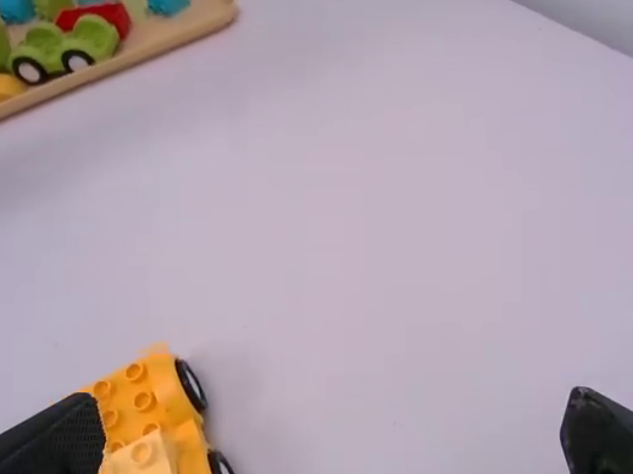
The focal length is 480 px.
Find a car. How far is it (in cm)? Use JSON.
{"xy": [50, 53], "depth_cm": 42.5}
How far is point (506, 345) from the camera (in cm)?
23.2
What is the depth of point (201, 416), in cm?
23.0
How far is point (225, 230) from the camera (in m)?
0.30
